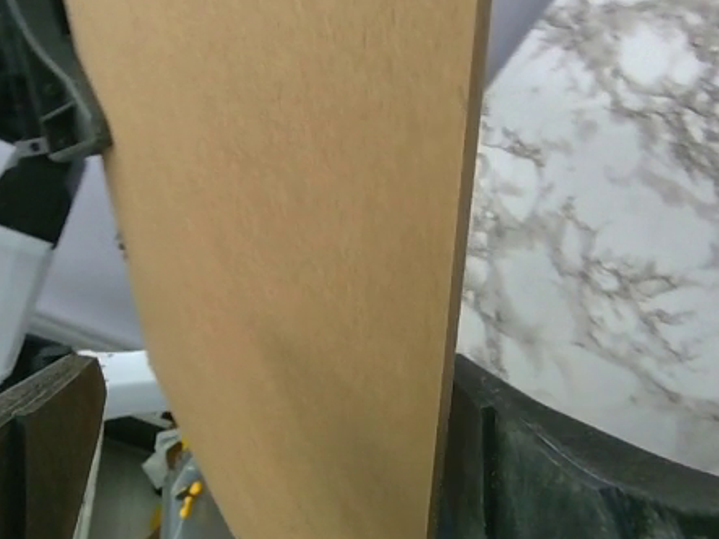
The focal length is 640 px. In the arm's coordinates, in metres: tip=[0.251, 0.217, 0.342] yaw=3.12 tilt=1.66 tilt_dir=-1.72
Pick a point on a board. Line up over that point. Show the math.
Board: at (279, 39)
Where the gripper would land: (305, 381)
Gap right in the picture ≈ 0.060 m (measured parallel to the ground, though from here the point appears left of the landing spot)
Gap up in the picture ≈ 0.016 m
Picture right, in the arm's axes = (cos(yaw), sin(yaw)) = (cos(3.12), sin(3.12)) = (-1.000, 0.022)
Picture up, in the arm's axes = (-sin(yaw), cos(yaw)) = (-0.022, -1.000)
Move = gap right × picture right + gap up × picture up = 0.060 × (-1.000, 0.022) + 0.016 × (-0.022, -1.000) = (-0.060, -0.015) m
New position = tip + move = (0.251, 0.217) + (-0.060, -0.015) = (0.191, 0.202) m
Distance to move = √((-0.060)² + (-0.015)²) = 0.062 m
Already lined up (within 0.02 m)? 0.062 ≥ 0.02, so no
